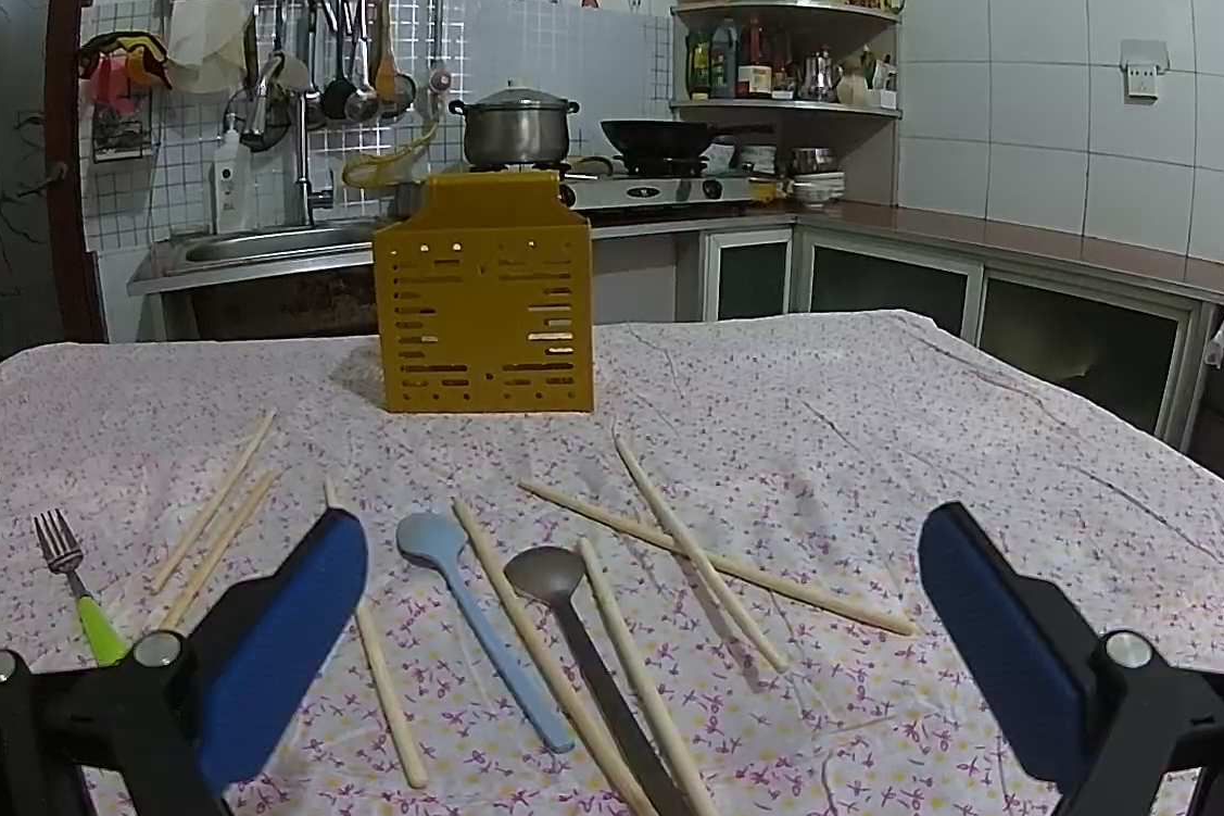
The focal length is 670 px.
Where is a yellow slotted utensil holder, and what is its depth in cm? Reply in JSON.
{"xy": [487, 312], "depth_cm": 44.8}
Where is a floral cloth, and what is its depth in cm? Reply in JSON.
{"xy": [964, 426], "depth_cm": 42.3}
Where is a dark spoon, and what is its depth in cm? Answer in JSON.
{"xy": [595, 676], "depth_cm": 21.9}
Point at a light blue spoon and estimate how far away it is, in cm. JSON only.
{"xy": [481, 627], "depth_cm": 24.3}
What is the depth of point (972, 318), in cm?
133.9
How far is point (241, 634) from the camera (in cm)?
6.6
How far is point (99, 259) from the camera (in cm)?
122.4
